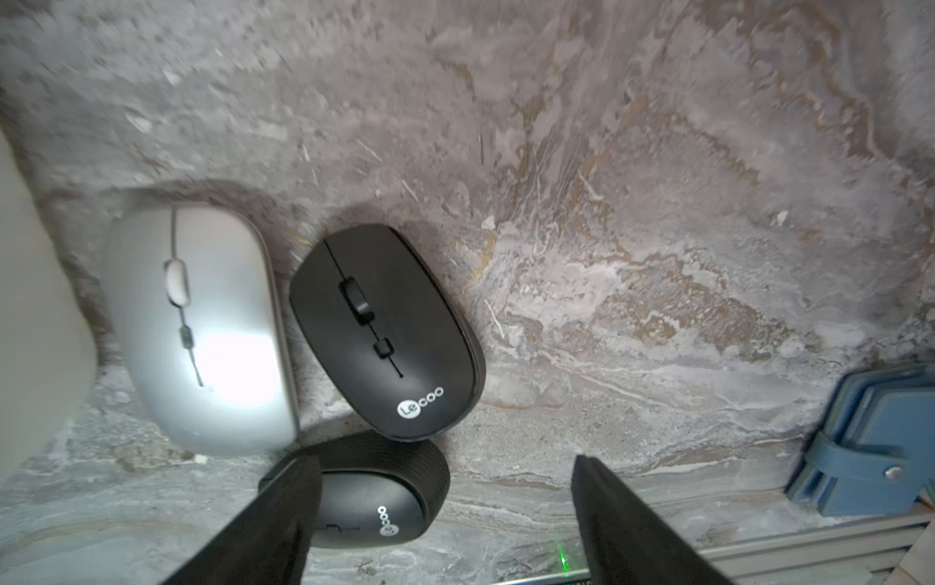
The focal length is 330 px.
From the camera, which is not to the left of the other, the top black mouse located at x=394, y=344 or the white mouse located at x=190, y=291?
The top black mouse
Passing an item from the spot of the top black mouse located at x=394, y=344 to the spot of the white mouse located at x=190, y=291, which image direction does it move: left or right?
Left
